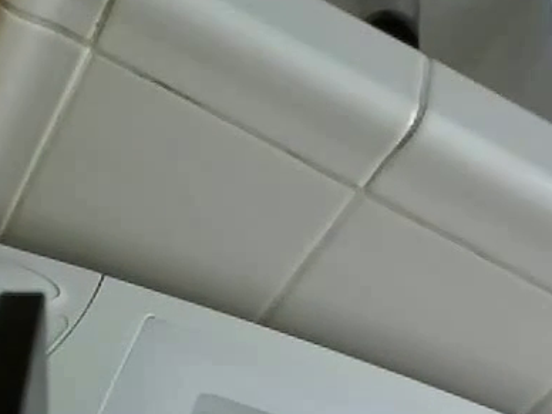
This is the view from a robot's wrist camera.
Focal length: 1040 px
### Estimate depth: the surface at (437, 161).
52.8 centimetres.

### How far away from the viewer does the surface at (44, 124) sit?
54.8 centimetres.

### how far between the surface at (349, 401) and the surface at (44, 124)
22.2 centimetres.

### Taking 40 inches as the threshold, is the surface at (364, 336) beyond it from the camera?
Nope.

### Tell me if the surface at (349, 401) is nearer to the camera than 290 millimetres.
Nope.

